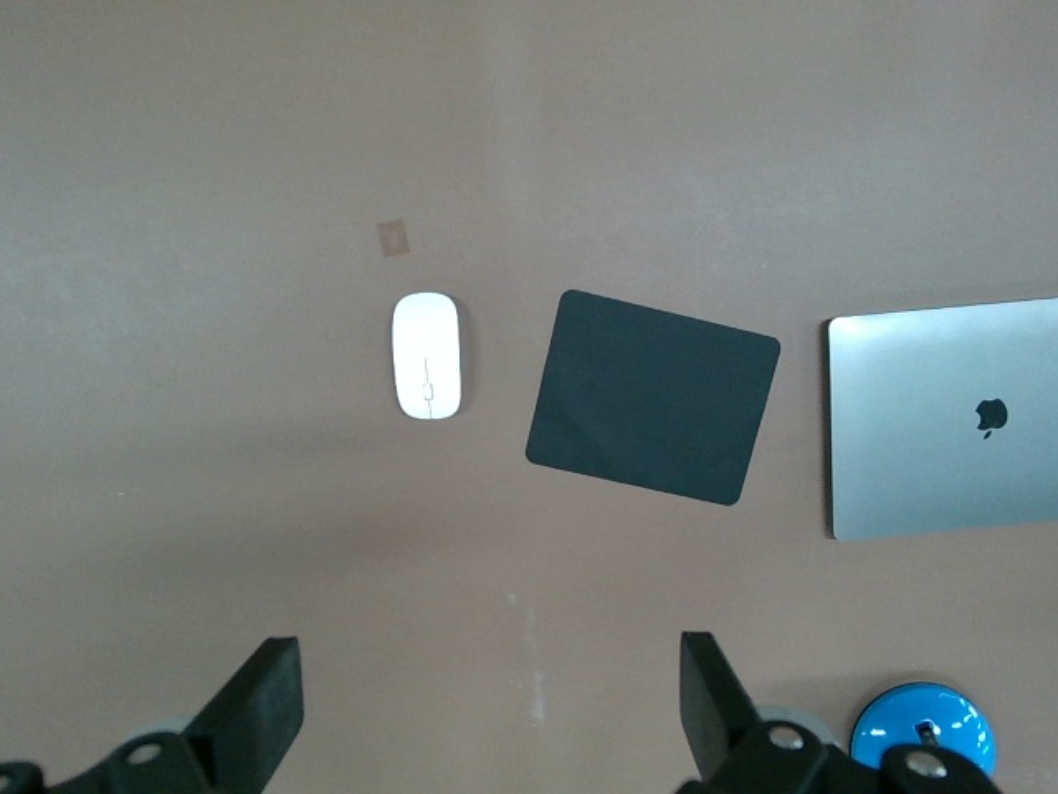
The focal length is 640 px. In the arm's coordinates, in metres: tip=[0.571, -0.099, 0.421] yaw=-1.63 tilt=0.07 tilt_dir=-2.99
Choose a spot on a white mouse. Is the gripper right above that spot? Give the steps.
White mouse: at (427, 376)
Going straight down, the gripper lands at: (516, 400)
Offset right in the image ≈ -0.078 m
Offset up in the image ≈ 0.025 m
Image right, in the arm's axes = (cos(yaw), sin(yaw)) = (cos(-1.63), sin(-1.63)) = (-0.059, -0.998)
Image up, in the arm's axes = (-sin(yaw), cos(yaw)) = (0.998, -0.059)
Move = offset right × image right + offset up × image up = -0.078 × (-0.059, -0.998) + 0.025 × (0.998, -0.059) = (0.030, 0.076) m
Goal = tip + move = (0.571, -0.099) + (0.030, 0.076) = (0.601, -0.023) m
Distance to move = √(0.030² + 0.076²) = 0.082 m
Lined up (within 0.02 m)? 0.082 ≥ 0.02, so no
